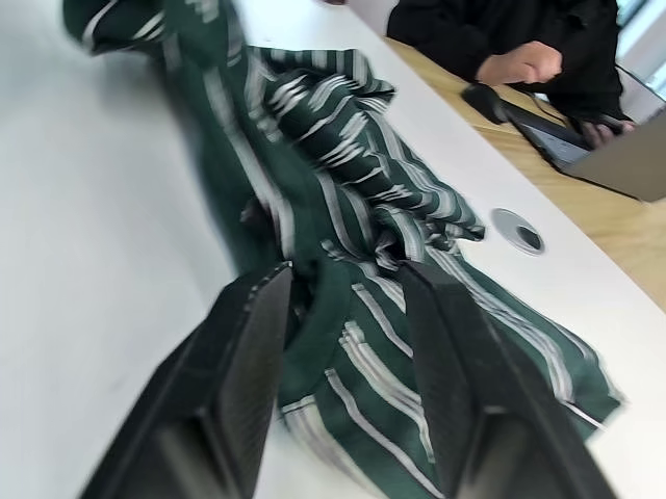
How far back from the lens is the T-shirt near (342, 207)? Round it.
Roughly 20 cm.
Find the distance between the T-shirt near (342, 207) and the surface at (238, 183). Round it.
Approximately 6 cm.
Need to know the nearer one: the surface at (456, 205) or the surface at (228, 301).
That would be the surface at (228, 301).
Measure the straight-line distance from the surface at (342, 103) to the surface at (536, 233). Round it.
24 cm
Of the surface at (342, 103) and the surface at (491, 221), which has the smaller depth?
The surface at (342, 103) is nearer.
